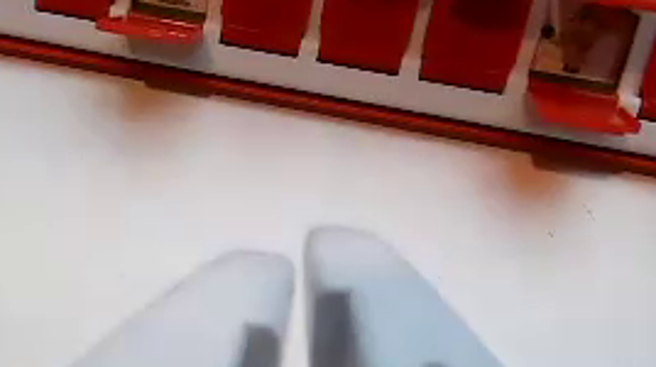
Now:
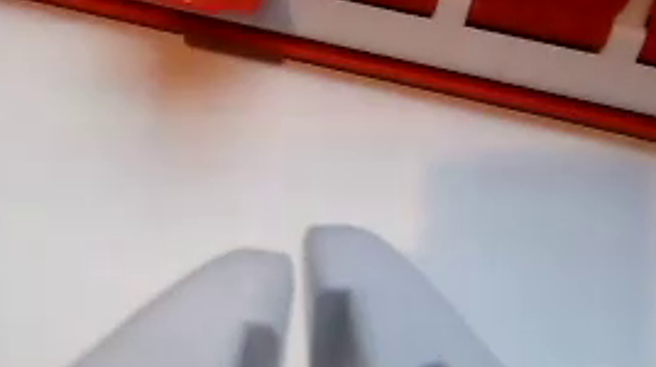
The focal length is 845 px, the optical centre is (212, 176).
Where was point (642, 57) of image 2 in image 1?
[421, 76]
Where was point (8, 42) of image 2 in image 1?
[29, 88]
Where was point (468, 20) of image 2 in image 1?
[318, 58]
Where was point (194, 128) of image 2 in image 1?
[151, 137]
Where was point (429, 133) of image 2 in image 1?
[303, 136]
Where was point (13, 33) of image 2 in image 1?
[32, 82]
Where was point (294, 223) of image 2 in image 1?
[217, 193]
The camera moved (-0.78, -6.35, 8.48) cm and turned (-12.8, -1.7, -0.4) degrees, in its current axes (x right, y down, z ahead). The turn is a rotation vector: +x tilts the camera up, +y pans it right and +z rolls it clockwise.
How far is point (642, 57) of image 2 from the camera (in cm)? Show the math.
Same point in image 1: (421, 76)
Lens distortion: small
Corrected for the turn = (421, 76) rotated by (12.8, 1.7, 0.4) degrees = (461, -124)
Parallax in x = 461 − 642 = -181 px
Pixels from centre = 461 − 212 = 249 px
Depth = (focal length × move right − pixels from centre × move ahead) / parallax = (845 × (-0.78) − 249 × 8.48) / (-181) = (-659.1 − 2111.52) / (-181) = -2770.62 / (-181) = 15.3 cm
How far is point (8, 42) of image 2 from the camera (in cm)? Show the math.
Same point in image 1: (29, 88)
Lens distortion: small
Corrected for the turn = (29, 88) rotated by (12.8, 1.7, 0.4) degrees = (48, -111)
Parallax in y = -111 − 42 = -153 px
Pixels from centre = -111 − 176 = -287 px
Depth = (focal length × move down − pixels from centre × move ahead) / parallax = (845 × (-6.35) − (-287) × 8.48) / (-153) = (-5365.75 − (-2433.76)) / (-153) = -2931.99 / (-153) = 19.2 cm
